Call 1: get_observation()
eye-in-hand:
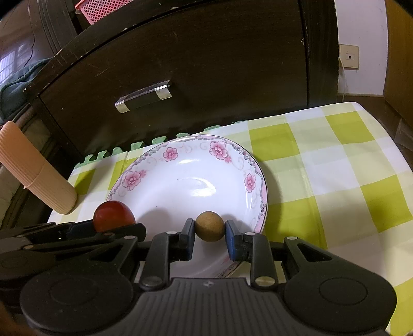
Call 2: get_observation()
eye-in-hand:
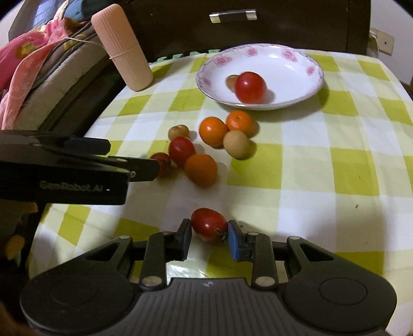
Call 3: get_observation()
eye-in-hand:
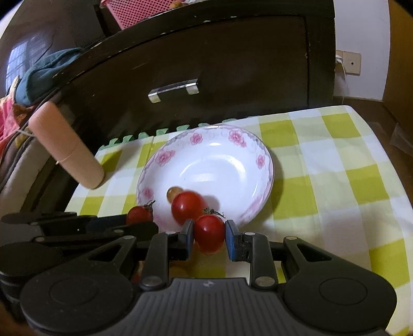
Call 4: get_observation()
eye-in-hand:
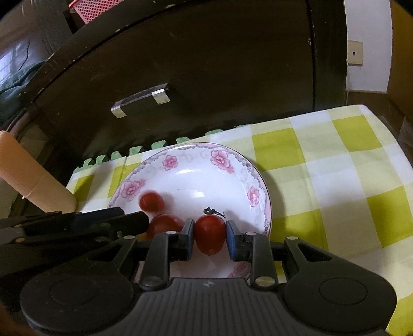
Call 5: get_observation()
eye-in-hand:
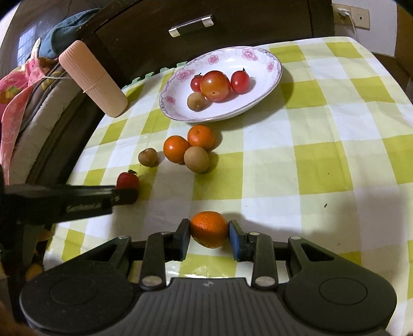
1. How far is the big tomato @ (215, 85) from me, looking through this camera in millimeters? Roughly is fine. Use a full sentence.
From the viewpoint of this photo, the big tomato @ (215, 85) is 225 mm away.
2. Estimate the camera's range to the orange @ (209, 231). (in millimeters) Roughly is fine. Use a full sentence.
From the lens, the orange @ (209, 231) is about 130 mm away.
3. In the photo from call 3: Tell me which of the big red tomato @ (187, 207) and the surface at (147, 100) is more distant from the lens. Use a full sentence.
Between the big red tomato @ (187, 207) and the surface at (147, 100), the one lying at greater depth is the surface at (147, 100).
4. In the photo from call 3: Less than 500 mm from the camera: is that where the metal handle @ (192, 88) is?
yes
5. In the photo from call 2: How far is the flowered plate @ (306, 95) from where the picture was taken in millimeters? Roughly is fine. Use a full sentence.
Looking through the camera, the flowered plate @ (306, 95) is about 182 mm away.
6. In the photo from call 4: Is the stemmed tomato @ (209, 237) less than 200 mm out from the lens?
yes
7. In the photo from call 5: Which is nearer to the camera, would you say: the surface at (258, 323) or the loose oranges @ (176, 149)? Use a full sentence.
From the camera's viewpoint, the closer of the surface at (258, 323) and the loose oranges @ (176, 149) is the surface at (258, 323).
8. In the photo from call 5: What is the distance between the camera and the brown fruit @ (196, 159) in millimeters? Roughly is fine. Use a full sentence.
The scene depth at the brown fruit @ (196, 159) is 199 mm.
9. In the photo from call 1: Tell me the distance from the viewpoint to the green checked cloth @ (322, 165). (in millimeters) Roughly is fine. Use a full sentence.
The photo places the green checked cloth @ (322, 165) at a depth of 183 mm.
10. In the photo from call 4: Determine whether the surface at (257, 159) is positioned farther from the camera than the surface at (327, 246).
yes
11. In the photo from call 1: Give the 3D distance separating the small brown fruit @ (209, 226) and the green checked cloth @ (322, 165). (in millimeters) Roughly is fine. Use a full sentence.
The Euclidean distance from the small brown fruit @ (209, 226) to the green checked cloth @ (322, 165) measures 142 mm.
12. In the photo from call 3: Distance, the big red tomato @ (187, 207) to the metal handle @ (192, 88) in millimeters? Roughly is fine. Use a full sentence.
The vector from the big red tomato @ (187, 207) to the metal handle @ (192, 88) has a length of 189 mm.
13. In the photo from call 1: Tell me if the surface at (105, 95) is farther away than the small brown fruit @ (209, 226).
yes
